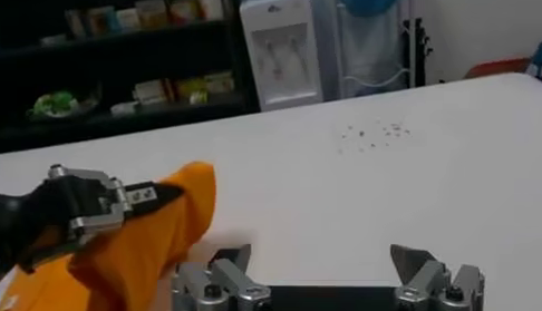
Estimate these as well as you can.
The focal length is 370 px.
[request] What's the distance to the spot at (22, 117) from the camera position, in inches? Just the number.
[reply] 82.5
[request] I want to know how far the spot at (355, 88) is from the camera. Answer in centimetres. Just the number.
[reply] 187.5
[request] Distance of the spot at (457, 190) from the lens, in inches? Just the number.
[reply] 16.1
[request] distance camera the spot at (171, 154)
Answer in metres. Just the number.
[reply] 0.644
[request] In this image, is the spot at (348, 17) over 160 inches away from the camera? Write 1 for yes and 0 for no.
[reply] 0
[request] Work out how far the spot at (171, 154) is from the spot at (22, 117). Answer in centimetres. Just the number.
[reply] 187.3
